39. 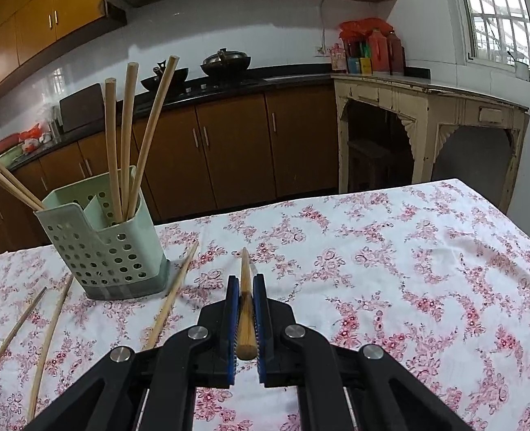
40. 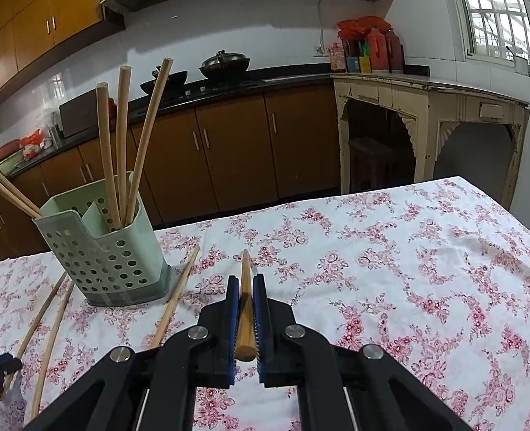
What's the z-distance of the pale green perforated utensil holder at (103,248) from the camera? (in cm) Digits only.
22.2
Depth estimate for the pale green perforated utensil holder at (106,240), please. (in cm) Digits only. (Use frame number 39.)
22.7
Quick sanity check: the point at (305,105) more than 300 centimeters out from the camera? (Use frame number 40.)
No.
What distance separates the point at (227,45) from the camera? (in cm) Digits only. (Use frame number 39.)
151.4
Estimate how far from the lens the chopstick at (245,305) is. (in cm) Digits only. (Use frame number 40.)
10.4
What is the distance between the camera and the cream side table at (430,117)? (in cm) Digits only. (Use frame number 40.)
59.5
